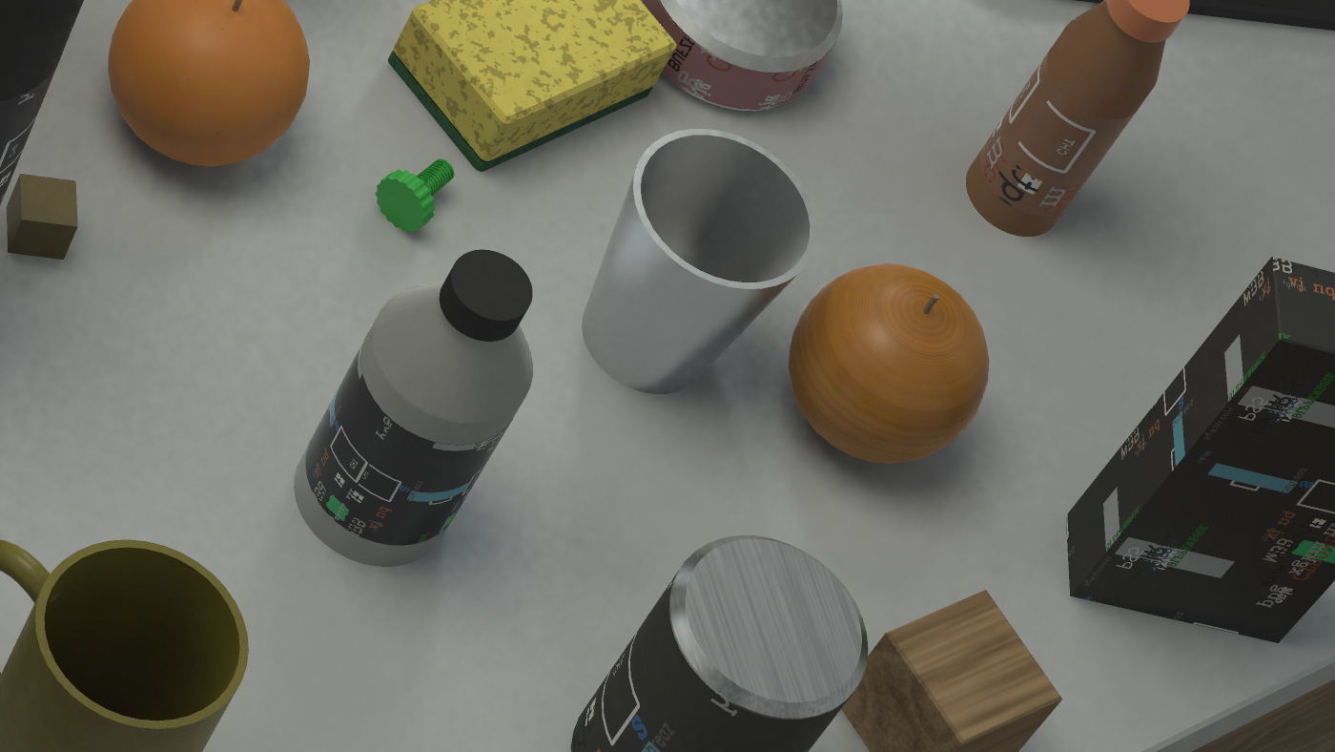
Measured from the camera, the point at (x=688, y=191) is 6 ft away.
Measured from the camera, the block seen at (x=952, y=685) is 5 ft away.
Of the bottle seen at (x=419, y=413) and the point at (x=1043, y=172), the camera is closer to the bottle seen at (x=419, y=413).
The distance between the lens and the point at (x=1174, y=157) is 6 ft.
The range from the camera to the bolt seen at (x=412, y=195) is 6 ft.
